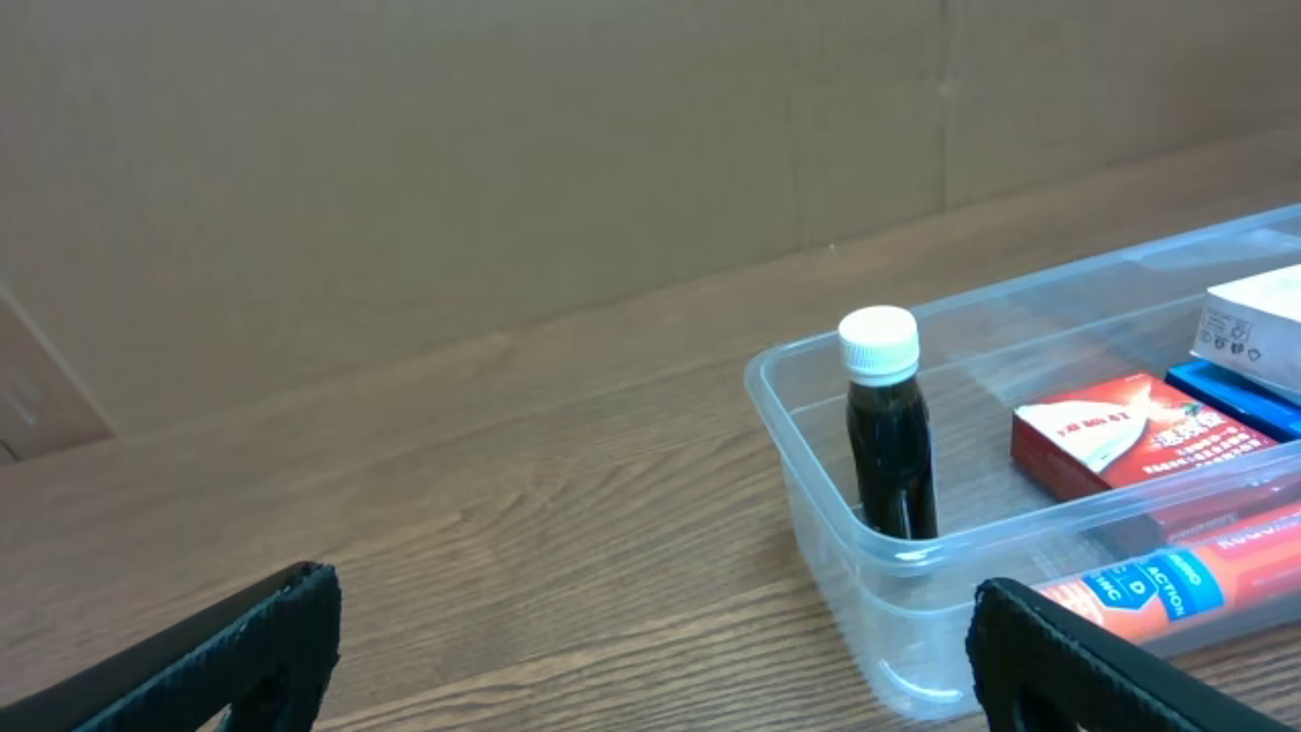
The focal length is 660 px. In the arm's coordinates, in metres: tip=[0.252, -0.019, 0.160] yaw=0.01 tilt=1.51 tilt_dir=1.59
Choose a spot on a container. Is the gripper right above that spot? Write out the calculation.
Container: pixel (1082, 324)
Where the gripper would land: below the picture
Error right in the picture ≈ 0.183 m
Error up in the picture ≈ 0.209 m
Picture right, in the arm's axes = (cos(yaw), sin(yaw)) = (cos(0.01), sin(0.01)) = (1.000, 0.010)
Picture up, in the arm's axes = (-sin(yaw), cos(yaw)) = (-0.010, 1.000)
Move = error right × picture right + error up × picture up = 0.183 × (1.000, 0.010) + 0.209 × (-0.010, 1.000) = (0.181, 0.211) m
Goal = tip + move = (0.252, -0.019) + (0.181, 0.211) = (0.433, 0.192) m
Distance to move = √(0.181² + 0.211²) = 0.278 m
Lined up (within 0.02 m)? 0.278 ≥ 0.02, so no
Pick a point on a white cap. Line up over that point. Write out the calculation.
White cap: pixel (879, 328)
Where the gripper would land: below the picture
Error right in the picture ≈ 0.079 m
Error up in the picture ≈ 0.165 m
Picture right, in the arm's axes = (cos(yaw), sin(yaw)) = (cos(0.01), sin(0.01)) = (1.000, 0.010)
Picture up, in the arm's axes = (-sin(yaw), cos(yaw)) = (-0.010, 1.000)
Move = error right × picture right + error up × picture up = 0.079 × (1.000, 0.010) + 0.165 × (-0.010, 1.000) = (0.077, 0.166) m
Goal = tip + move = (0.252, -0.019) + (0.077, 0.166) = (0.329, 0.147) m
Distance to move = √(0.077² + 0.166²) = 0.183 m
Lined up to begin with (within 0.02 m)? 0.183 ≥ 0.02, so no
